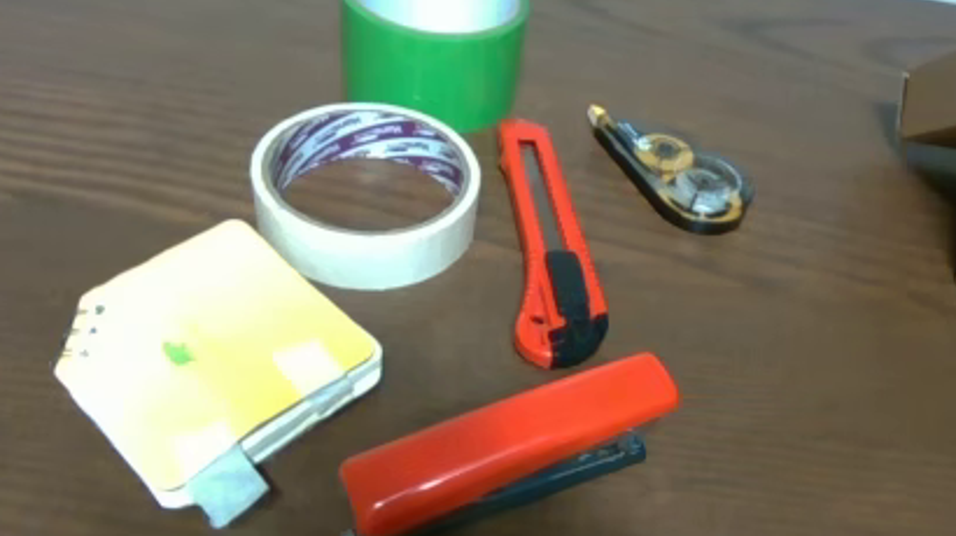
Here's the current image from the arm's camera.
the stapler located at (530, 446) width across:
1.2 inches
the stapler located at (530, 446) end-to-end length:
4.3 inches
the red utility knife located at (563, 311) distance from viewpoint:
11.2 inches
